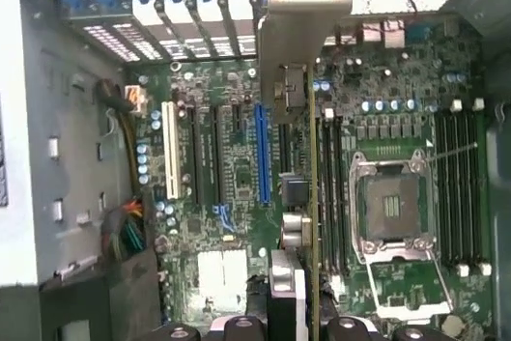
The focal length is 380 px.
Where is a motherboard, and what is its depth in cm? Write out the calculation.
Pixel: (401, 126)
Edge pixels: (155, 204), (485, 182)
Size in the image = sqrt((485 - 155)**2 + (204 - 182)**2) = 331 px
True size ~ 30.3 cm
Depth = focal length * true size / size in the image = 380 * 30.3 / 331 = 34.8 cm
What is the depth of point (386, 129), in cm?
34.4
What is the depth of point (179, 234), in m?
0.351
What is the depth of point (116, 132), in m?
0.323
